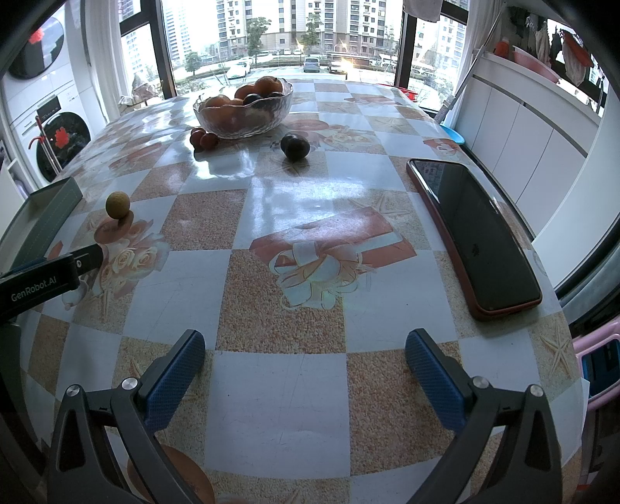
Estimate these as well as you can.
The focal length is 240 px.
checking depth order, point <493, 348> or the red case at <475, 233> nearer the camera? I'd say point <493, 348>.
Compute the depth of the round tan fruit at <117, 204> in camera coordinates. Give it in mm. Somewhere near 158 millimetres.
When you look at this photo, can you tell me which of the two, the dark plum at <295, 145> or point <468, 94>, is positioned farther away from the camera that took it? Point <468, 94> is farther.
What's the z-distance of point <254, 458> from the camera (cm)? About 8.0 centimetres from the camera.
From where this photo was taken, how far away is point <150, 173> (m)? 0.213 metres.
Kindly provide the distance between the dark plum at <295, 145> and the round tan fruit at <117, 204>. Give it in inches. That's roughly 6.7 inches.
